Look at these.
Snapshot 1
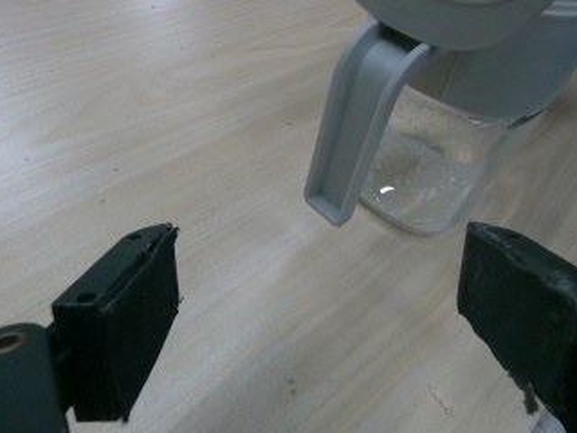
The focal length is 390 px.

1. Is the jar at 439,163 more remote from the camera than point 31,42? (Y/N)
N
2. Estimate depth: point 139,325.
7.6 cm
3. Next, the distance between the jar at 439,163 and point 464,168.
1.0 cm
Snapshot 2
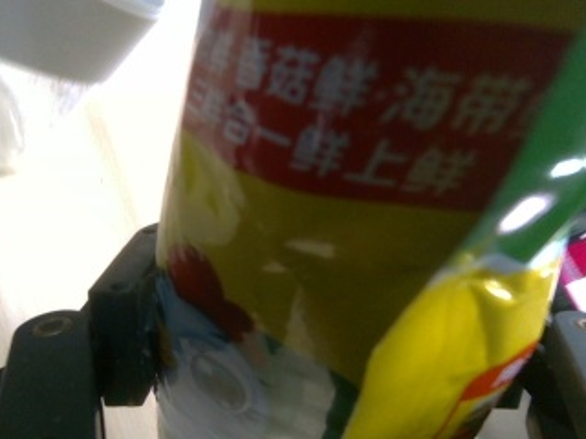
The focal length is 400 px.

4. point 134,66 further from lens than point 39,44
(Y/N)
Y
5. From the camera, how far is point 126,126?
24.7 cm
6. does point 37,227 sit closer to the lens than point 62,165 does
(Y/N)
Y
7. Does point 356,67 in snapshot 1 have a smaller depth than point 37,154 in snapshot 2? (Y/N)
Y
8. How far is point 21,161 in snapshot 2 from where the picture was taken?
17.2 cm
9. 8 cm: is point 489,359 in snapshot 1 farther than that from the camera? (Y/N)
Y
